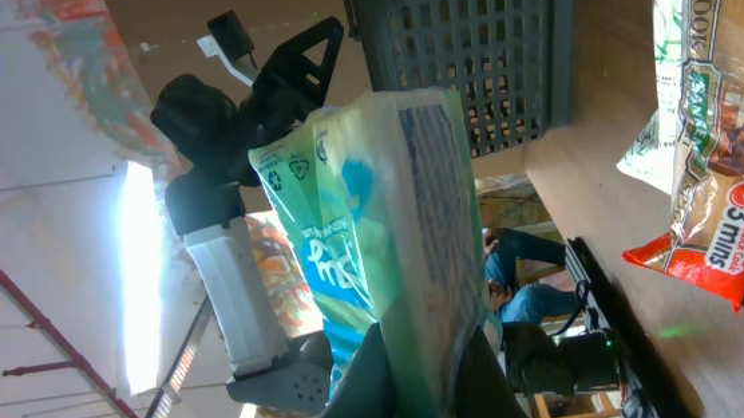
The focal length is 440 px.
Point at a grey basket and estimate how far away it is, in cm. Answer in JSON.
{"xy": [459, 19], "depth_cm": 53.6}
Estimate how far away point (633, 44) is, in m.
0.429
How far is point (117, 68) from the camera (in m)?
2.280
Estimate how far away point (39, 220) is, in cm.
254.1
